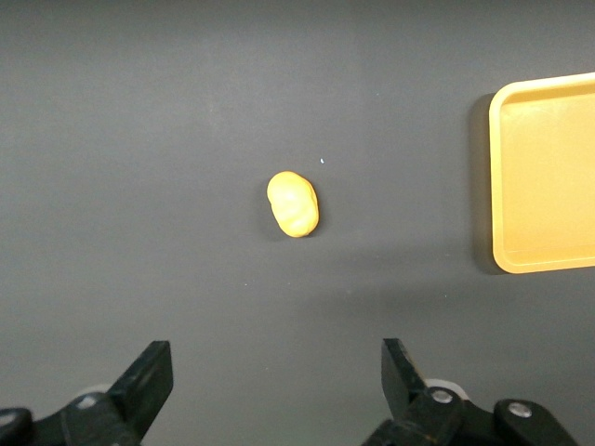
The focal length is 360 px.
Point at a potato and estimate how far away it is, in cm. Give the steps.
Pixel: (293, 205)
Endpoints: (283, 171), (305, 236)
Size in pixels = √((305 - 283)² + (236 - 171)²) = 69 px
Physical size ≈ 9.5 cm
Depth = focal length · physical size / size in pixels = 360 · 9.5 / 69 = 49.6 cm
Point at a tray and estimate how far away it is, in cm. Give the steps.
Pixel: (544, 177)
Endpoints: (542, 80), (542, 270)
Size in pixels = 270 - 80 = 190 px
Physical size ≈ 26.2 cm
Depth = focal length · physical size / size in pixels = 360 · 26.2 / 190 = 49.6 cm
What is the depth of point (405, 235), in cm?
53.5
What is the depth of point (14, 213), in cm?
54.6
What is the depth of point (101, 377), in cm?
58.7
